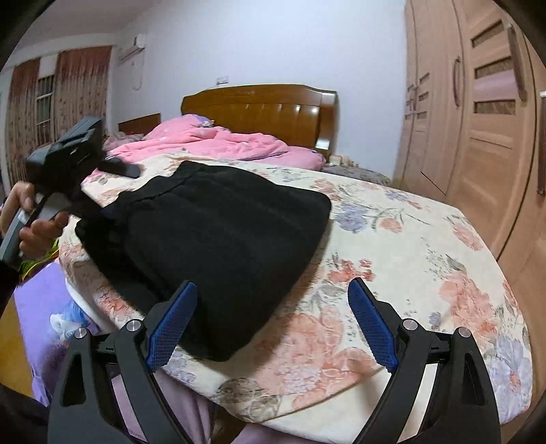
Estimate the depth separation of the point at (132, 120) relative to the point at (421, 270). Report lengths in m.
Approximately 2.460 m

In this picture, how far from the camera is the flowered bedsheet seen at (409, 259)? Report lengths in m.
Approximately 0.258 m

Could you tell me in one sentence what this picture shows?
A bedroom seen from a gripper's camera, with a dark piece of clothing laid on a bed with a floral sheet, a hand-held device reaching in from the left, and wooden wardrobe doors on the right.

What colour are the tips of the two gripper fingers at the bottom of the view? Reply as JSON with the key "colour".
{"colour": "blue"}

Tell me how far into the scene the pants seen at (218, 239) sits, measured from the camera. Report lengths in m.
Approximately 0.181 m

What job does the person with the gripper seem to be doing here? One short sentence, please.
They seem to be folding or arranging a dark garment on a bed.

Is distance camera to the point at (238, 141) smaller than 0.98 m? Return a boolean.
False

